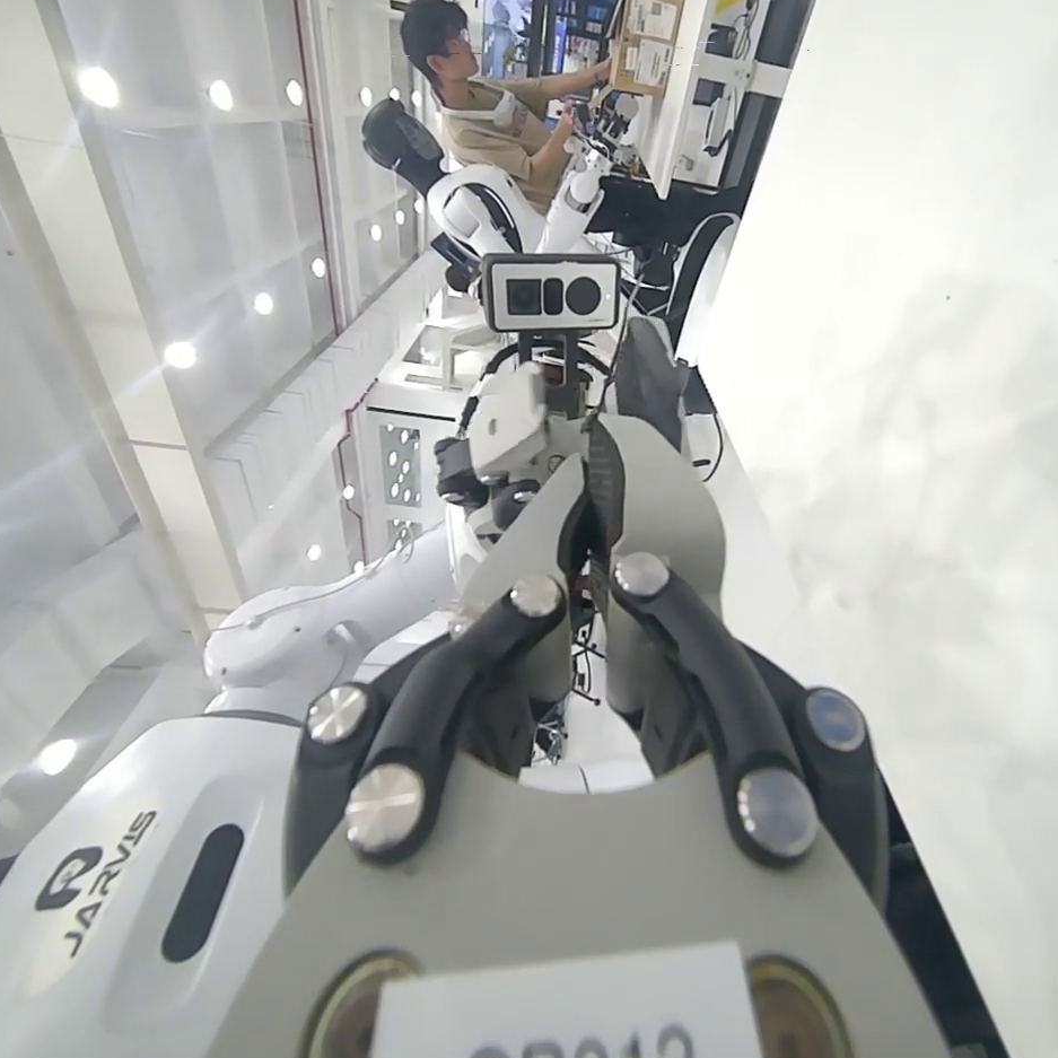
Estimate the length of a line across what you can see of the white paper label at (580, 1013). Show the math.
Real size ≈ 3.4 cm
Edge pixels: (378, 1013), (752, 1013)
Size in pixels = 752 - 378 = 374 px
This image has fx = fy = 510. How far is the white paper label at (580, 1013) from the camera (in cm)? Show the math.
Distance = focal length * real size / size in pixels = 510 * 3.4 / 374 = 4.6 cm
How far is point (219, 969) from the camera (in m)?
0.298
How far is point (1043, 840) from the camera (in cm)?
17.3
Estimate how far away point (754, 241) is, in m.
0.490
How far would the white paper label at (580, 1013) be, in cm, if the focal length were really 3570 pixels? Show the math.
Distance = focal length * real size / size in pixels = 3570 * 3.4 / 374 = 32.5 cm
